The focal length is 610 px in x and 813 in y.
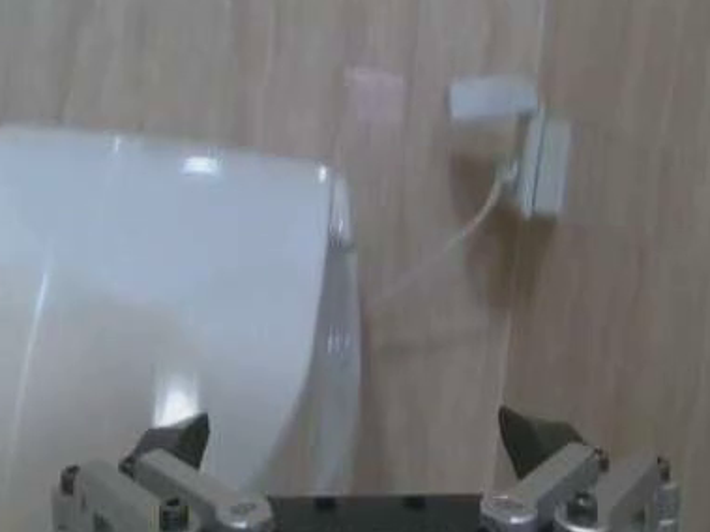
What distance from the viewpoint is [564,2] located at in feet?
2.494

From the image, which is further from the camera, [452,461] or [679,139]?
[452,461]

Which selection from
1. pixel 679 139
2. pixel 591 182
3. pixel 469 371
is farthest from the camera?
pixel 469 371

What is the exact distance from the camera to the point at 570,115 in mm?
698

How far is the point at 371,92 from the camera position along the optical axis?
2.800ft

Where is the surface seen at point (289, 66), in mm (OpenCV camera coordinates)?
(-94, -211, 845)

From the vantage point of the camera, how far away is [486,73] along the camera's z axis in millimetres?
845

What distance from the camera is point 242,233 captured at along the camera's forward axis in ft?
1.647

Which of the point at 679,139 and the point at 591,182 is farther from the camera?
the point at 591,182

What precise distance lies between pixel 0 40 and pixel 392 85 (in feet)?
1.800

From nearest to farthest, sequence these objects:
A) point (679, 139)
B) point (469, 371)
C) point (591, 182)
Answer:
point (679, 139) < point (591, 182) < point (469, 371)

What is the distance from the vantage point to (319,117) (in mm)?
848

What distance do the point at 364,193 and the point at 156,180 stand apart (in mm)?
380

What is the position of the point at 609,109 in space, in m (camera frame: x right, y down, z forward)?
(0.249, -0.116, 0.601)

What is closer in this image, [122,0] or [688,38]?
[688,38]

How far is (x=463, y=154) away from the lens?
857mm

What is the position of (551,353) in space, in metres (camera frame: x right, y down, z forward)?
(0.210, 0.069, 0.662)

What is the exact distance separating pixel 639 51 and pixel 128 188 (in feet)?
1.534

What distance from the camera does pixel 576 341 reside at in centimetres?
60.3

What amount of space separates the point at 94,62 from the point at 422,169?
47.3cm

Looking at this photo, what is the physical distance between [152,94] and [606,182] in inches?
23.32

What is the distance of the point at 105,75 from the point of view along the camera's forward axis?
2.723 feet

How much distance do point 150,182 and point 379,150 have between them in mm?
398
